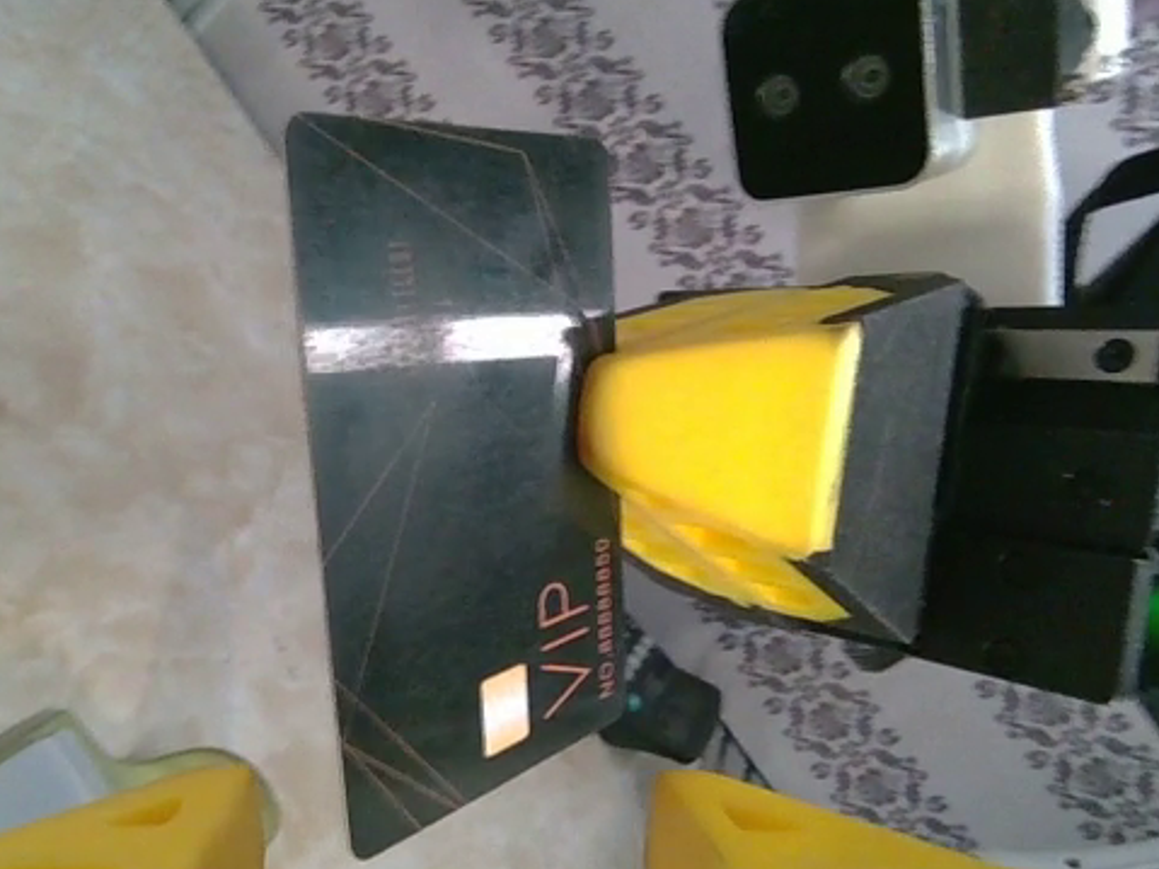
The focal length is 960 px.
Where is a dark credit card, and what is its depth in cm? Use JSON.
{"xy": [453, 248], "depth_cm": 11.5}
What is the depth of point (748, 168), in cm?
19.9
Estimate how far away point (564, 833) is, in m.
0.477
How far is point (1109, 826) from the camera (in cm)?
64.6
